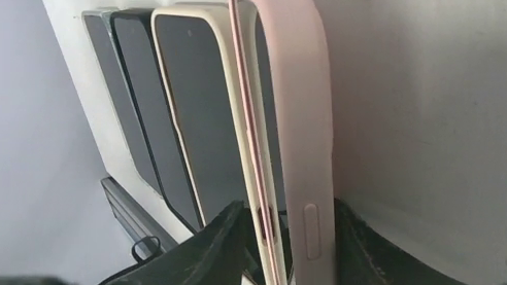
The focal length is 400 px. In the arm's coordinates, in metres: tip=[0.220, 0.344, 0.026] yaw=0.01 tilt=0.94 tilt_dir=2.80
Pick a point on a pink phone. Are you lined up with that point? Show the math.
Pink phone: pixel (282, 61)
Going straight down, the gripper lands at: (316, 192)
Gap right in the picture ≈ 0.016 m, after correcting for the viewing angle (in raw pixels, the point is left of the landing spot)
Gap up in the picture ≈ 0.065 m
Picture right, in the arm's axes = (cos(yaw), sin(yaw)) = (cos(0.01), sin(0.01)) = (1.000, 0.010)
Picture up, in the arm's axes = (-sin(yaw), cos(yaw)) = (-0.010, 1.000)
Move = gap right × picture right + gap up × picture up = 0.016 × (1.000, 0.010) + 0.065 × (-0.010, 1.000) = (0.015, 0.065) m
Target = tip + move = (0.220, 0.344) + (0.015, 0.065) = (0.235, 0.409) m
Length of the move = √(0.015² + 0.065²) = 0.067 m
Lined up (within 0.02 m)? 0.067 ≥ 0.02, so no
